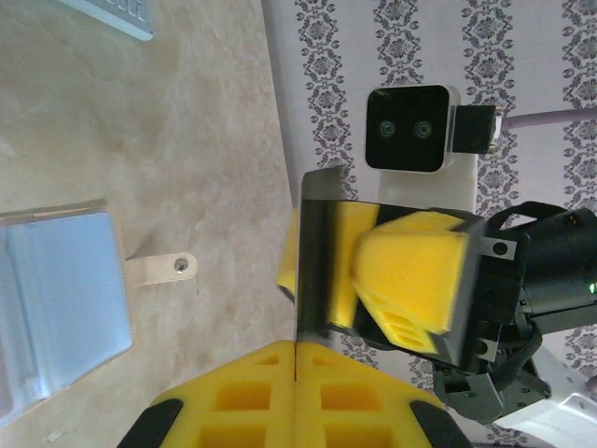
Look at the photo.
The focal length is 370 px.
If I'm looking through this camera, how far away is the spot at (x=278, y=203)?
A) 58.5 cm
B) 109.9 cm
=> A) 58.5 cm
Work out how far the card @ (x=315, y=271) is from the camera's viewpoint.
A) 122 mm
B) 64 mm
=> A) 122 mm
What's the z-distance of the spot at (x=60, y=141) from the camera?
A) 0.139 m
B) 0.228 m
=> B) 0.228 m
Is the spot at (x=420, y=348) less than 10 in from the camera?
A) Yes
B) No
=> A) Yes
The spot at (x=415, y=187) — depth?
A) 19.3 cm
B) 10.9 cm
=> A) 19.3 cm
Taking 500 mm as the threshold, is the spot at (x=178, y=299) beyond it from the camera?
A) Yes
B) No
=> B) No
